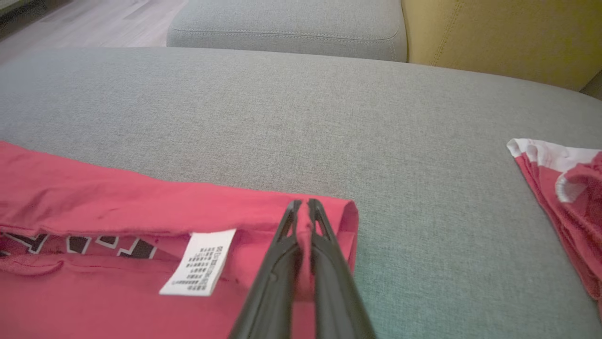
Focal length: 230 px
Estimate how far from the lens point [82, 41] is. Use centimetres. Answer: 126.2
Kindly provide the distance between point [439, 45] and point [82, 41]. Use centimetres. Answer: 183.5
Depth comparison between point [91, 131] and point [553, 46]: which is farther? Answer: point [553, 46]
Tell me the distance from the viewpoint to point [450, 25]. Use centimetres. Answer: 37.5
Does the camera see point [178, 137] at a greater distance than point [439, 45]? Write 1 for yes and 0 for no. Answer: 0
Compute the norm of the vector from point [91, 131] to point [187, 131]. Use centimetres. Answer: 11.1
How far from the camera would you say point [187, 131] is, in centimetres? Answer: 23.2
